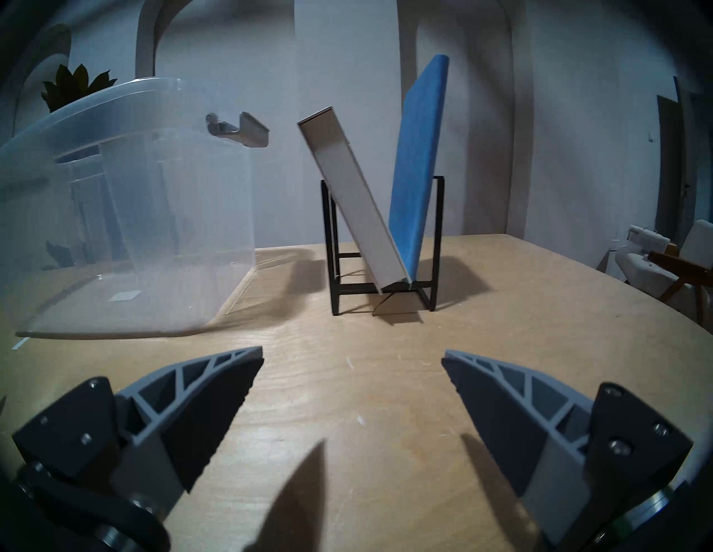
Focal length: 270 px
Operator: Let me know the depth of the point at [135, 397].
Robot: I'd say 0.063 metres.
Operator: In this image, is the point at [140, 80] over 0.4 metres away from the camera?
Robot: no
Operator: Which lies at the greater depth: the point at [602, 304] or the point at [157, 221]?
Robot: Probably the point at [602, 304].
